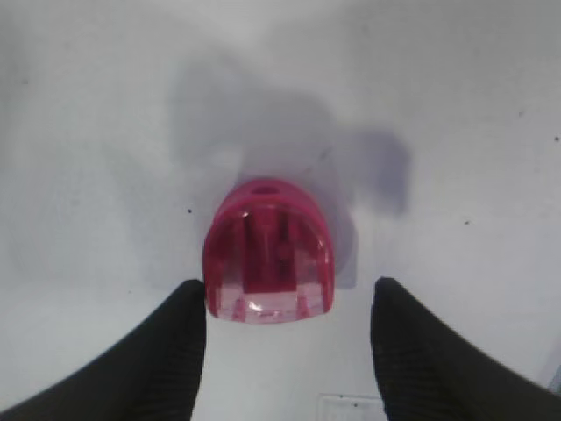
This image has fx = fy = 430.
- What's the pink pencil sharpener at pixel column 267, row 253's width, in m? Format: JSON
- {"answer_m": 0.034}
